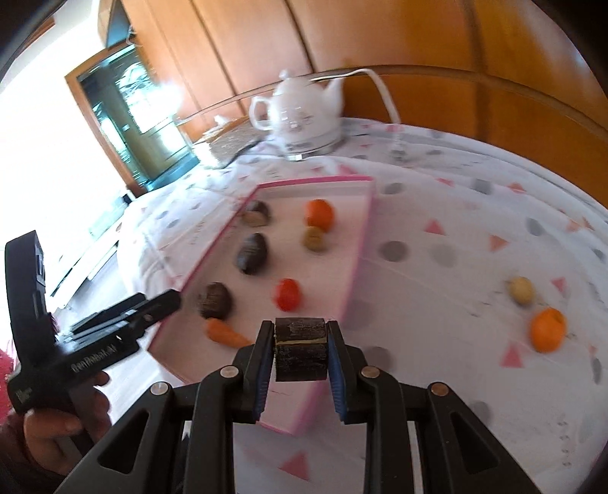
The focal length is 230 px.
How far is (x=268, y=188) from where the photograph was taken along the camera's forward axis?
0.358m

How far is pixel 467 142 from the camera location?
296mm

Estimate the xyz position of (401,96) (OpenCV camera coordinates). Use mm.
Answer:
(204, -336, 342)

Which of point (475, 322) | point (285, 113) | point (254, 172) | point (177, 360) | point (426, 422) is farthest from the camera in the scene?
point (254, 172)

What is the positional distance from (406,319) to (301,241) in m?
0.152

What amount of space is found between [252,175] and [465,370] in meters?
0.497

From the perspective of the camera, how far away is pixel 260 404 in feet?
0.219

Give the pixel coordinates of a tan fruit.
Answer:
[523, 289]

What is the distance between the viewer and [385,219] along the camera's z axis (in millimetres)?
265

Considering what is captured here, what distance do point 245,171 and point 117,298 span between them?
1.577 meters

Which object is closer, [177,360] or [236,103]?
[177,360]

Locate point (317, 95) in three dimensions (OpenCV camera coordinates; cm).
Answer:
(3.6, -32.6, 36.4)

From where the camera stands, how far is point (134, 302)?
0.651 feet

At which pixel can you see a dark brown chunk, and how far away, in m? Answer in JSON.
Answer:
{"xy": [301, 357], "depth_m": 0.100}

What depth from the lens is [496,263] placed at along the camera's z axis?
7.21 inches

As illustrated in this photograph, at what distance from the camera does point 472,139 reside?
0.297 metres

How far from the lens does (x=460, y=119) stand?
11.40 inches

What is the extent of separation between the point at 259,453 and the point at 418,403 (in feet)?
0.502

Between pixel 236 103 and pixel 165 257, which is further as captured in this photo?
pixel 236 103
